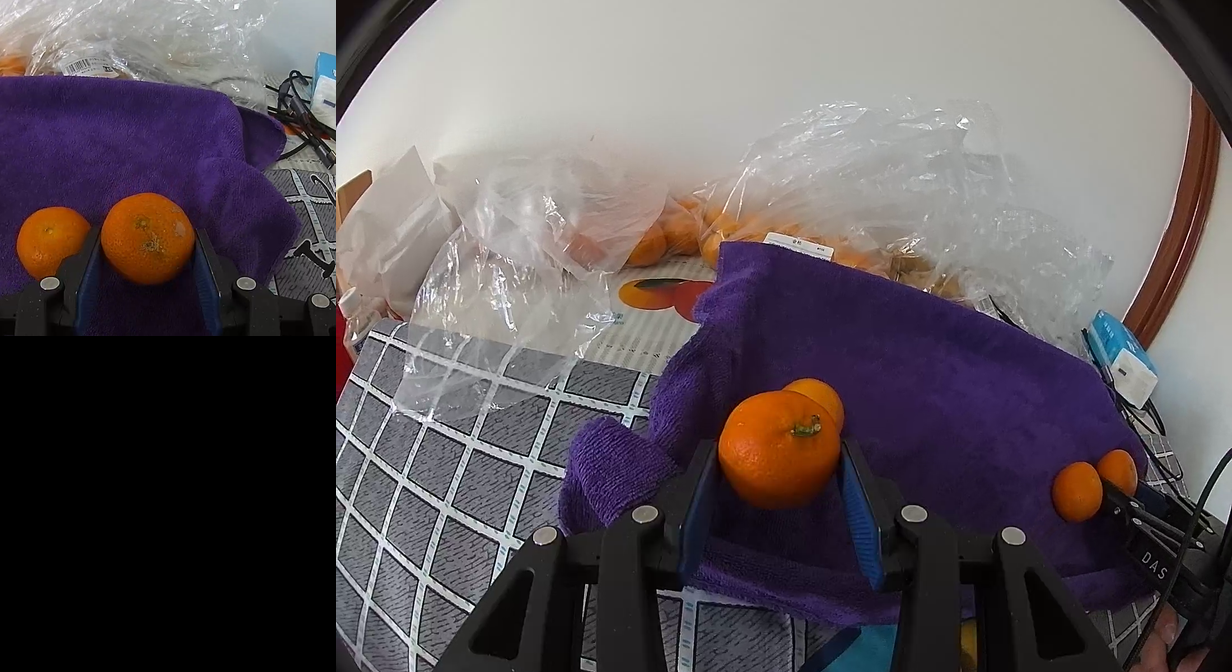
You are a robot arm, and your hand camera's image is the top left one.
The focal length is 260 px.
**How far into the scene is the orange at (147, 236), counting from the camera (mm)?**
Approx. 97 mm

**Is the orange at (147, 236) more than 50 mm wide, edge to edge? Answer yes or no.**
No

